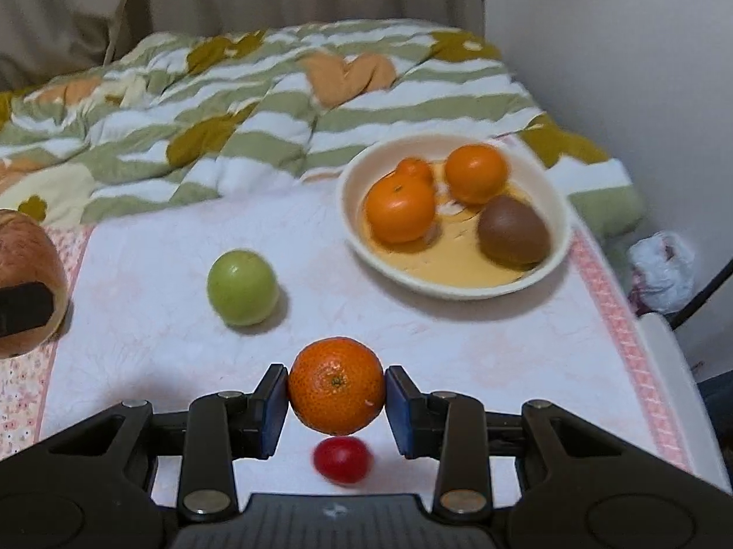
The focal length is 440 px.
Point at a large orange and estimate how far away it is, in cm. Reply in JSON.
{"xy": [335, 377], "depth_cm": 12.9}
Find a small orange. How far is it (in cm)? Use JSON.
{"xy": [475, 169], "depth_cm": 35.2}
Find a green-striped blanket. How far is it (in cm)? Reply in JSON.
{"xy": [188, 119], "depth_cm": 88.3}
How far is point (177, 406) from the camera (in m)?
0.286
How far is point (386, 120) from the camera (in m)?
0.822
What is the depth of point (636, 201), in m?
0.524
